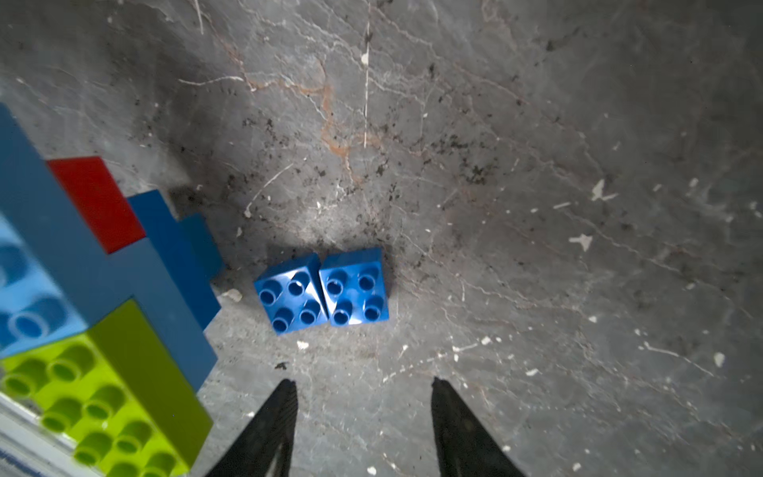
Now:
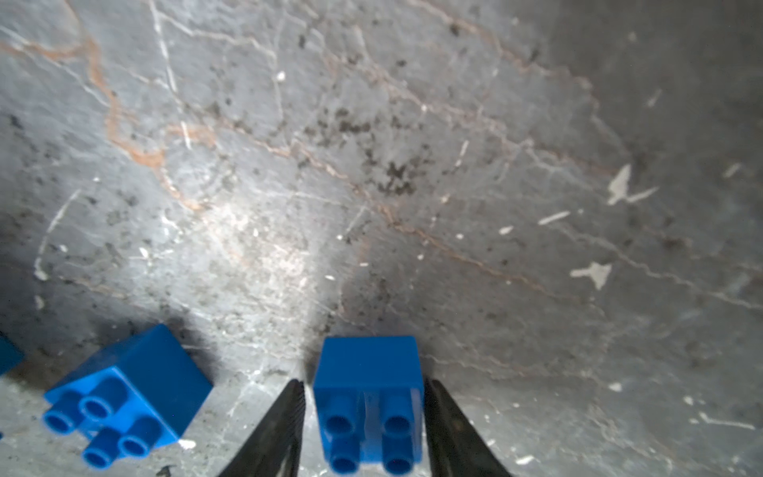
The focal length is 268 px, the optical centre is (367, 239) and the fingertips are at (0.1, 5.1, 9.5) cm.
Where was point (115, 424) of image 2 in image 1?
[289, 305]
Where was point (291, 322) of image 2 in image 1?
[397, 258]
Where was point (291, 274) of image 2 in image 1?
[405, 226]
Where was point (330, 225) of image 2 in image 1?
[434, 198]
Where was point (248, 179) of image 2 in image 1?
[394, 167]
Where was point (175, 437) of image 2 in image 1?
[326, 318]
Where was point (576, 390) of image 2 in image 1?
[568, 320]
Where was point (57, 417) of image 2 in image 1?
[269, 292]
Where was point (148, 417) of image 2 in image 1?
[314, 301]
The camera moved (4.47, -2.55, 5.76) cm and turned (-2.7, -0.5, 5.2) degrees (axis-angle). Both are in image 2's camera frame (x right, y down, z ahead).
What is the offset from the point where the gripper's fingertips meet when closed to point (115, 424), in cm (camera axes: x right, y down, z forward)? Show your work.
Match in image 1: (289, 305)
Lens distortion: small
Without the rotation = (289, 305) rotated by (2.7, 0.5, -5.2) degrees = (298, 298)
Disparity in x = 298 - 115 = 183 px
Pixels from centre = 298 - 367 = -69 px
Depth = (focal length · move right - pixels from centre · move ahead) / disparity = (268 · 4.47 - (-69) · 5.76) / 183 = (1197.96 - (-397.44)) / 183 = 1595.4 / 183 = 8.7 cm
Right of the camera ≈ -8.3 cm
Down from the camera ≈ 5.7 cm
Offset = (right, down, depth) - fingertips = (-8.3, 5.7, 8.7) - (0.1, 5.1, 9.5) = (-8.4, 0.6, -0.8) cm
Would the fingertips close on that exact spot? no
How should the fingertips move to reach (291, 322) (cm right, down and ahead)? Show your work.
Match in image 1: (397, 258)
Lens distortion: small
Without the rotation = (397, 258) rotated by (2.7, 0.5, -5.2) degrees = (400, 242)
Disparity in x = 400 - 291 = 109 px
Pixels from centre = 400 - 367 = 33 px
Depth = (focal length · move right - pixels from centre · move ahead) / disparity = (268 · 4.47 - 33 · 5.76) / 109 = (1197.96 - 190.08) / 109 = 1007.88 / 109 = 9.2 cm
Right of the camera ≈ -2.6 cm
Down from the camera ≈ 2.7 cm
Offset = (right, down, depth) - fingertips = (-2.6, 2.7, 9.2) - (0.1, 5.1, 9.5) = (-2.7, -2.4, -0.3) cm
Would the fingertips close on that exact spot? no
